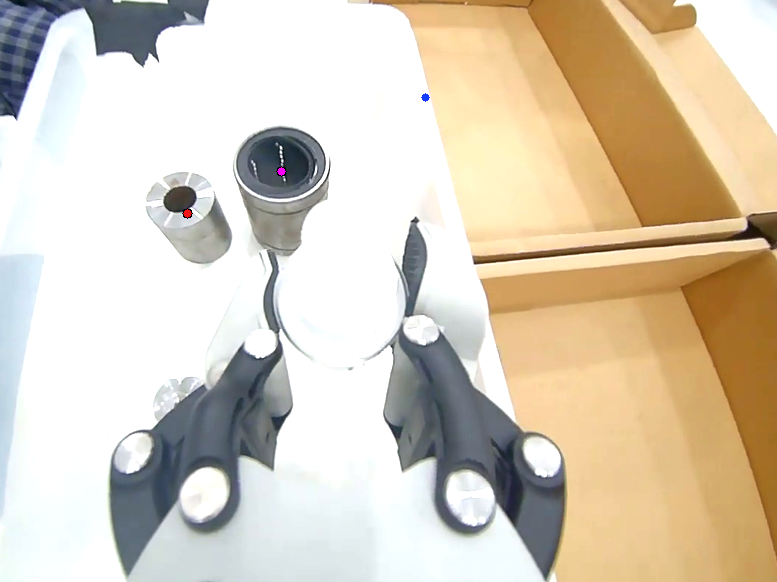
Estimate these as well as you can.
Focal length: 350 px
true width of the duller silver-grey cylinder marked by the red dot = 0.038 m
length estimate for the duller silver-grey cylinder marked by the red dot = 0.060 m
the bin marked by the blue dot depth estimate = 0.181 m
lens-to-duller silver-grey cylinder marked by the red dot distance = 0.195 m
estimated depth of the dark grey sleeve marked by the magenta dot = 0.216 m
